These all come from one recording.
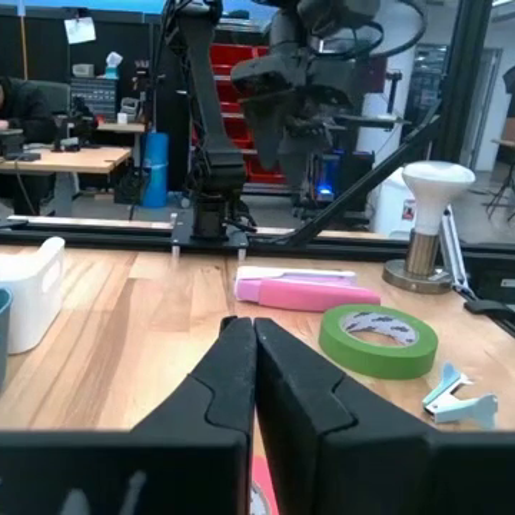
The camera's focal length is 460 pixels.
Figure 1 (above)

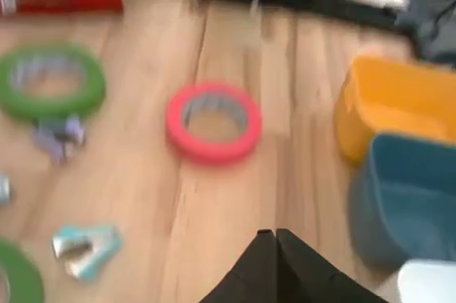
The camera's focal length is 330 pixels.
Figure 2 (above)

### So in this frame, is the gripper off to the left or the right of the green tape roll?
right

